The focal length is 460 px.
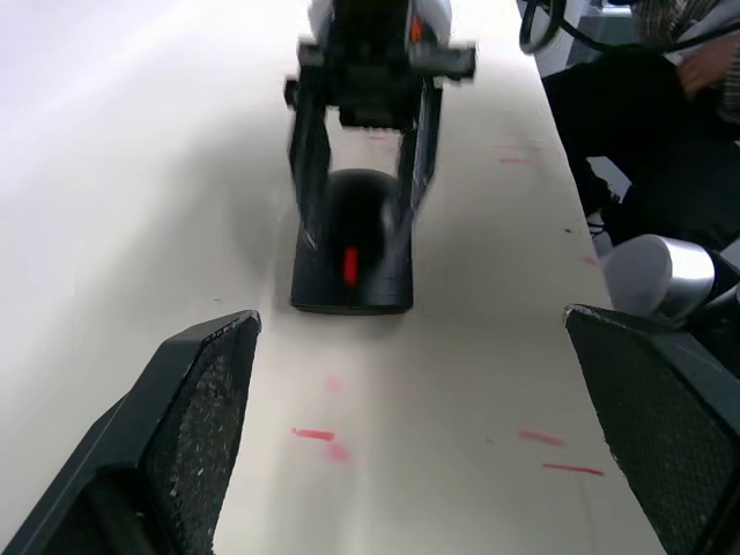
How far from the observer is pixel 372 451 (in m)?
0.174

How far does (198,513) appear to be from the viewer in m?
0.067

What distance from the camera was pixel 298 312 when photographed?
0.727ft

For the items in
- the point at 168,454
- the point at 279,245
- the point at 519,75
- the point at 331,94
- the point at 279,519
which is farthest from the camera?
the point at 519,75

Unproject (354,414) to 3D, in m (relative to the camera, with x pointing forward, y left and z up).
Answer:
(0.185, 0.006, -0.056)

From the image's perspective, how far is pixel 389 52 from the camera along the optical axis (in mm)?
180

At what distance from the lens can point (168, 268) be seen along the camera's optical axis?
9.63 inches

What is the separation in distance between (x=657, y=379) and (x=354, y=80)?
0.167m

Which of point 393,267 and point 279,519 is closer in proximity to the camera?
point 279,519

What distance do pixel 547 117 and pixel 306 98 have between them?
22.8 cm

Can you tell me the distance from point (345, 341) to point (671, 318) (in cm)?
32.4

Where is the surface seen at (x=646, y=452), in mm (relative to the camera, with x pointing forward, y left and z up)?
(75, -47, -29)

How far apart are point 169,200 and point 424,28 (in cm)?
18.8

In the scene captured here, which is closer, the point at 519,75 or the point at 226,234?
the point at 226,234

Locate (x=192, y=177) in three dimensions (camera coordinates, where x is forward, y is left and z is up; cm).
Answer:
(30.3, 11.9, 6.7)

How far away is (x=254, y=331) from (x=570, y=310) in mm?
71

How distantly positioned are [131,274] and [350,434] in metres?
0.151

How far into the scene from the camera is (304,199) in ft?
0.643

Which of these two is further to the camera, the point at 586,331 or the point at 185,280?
the point at 185,280

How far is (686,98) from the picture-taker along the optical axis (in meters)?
0.858

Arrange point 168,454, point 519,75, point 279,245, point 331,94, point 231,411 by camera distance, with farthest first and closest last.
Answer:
point 519,75 → point 279,245 → point 331,94 → point 231,411 → point 168,454

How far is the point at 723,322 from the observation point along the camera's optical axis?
1.077ft

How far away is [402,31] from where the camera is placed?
17.6 centimetres
